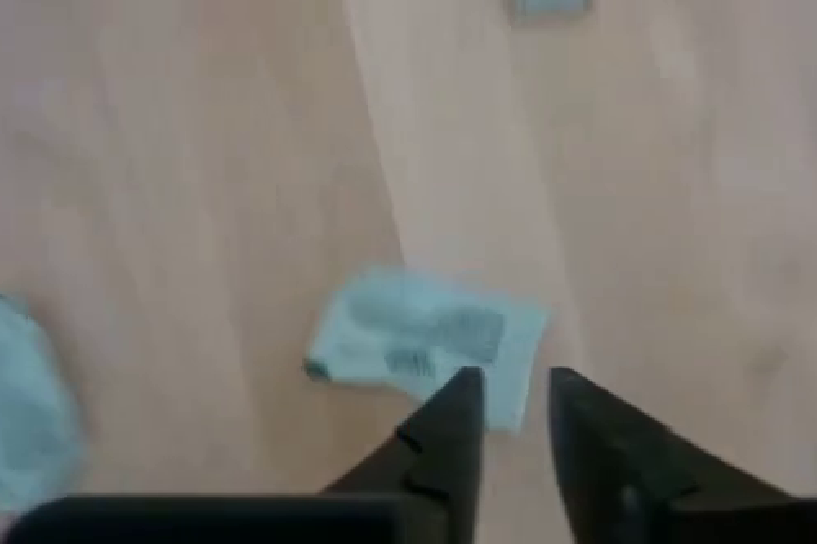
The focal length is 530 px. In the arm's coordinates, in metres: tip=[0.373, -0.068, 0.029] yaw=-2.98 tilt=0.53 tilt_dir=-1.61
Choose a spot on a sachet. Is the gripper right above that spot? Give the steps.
Sachet: pixel (424, 343)
Going straight down, the gripper lands at: (485, 384)
Offset right in the picture ≈ -0.017 m
Offset up in the picture ≈ 0.010 m
Picture right, in the arm's axes = (cos(yaw), sin(yaw)) = (cos(-2.98), sin(-2.98)) = (-0.987, -0.161)
Picture up, in the arm's axes = (-sin(yaw), cos(yaw)) = (0.161, -0.987)
Move = offset right × picture right + offset up × picture up = -0.017 × (-0.987, -0.161) + 0.010 × (0.161, -0.987) = (0.018, -0.007) m
Target = tip + move = (0.373, -0.068) + (0.018, -0.007) = (0.391, -0.075) m
Distance to move = √(0.018² + (-0.007)²) = 0.019 m
Lined up (within 0.02 m)? 0.019 < 0.02, so yes
